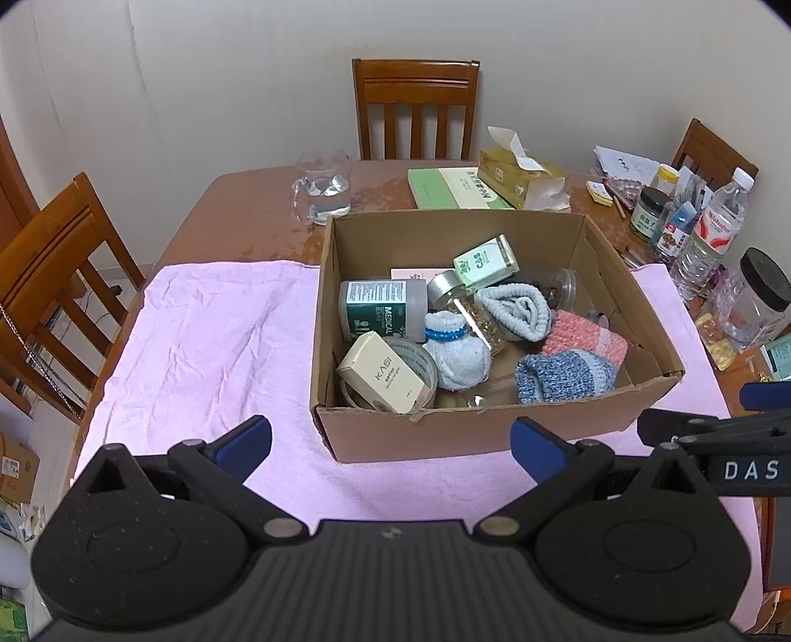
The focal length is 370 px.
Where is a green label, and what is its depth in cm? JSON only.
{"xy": [385, 319], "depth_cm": 33.9}
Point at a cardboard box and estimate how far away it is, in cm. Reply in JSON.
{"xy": [366, 244], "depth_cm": 37.7}
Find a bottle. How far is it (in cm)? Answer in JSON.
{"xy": [696, 253], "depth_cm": 37.1}
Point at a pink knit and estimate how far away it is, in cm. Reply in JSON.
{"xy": [572, 331], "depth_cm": 30.6}
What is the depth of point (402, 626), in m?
0.038
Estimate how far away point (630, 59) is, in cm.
78.2
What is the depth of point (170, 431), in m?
0.305
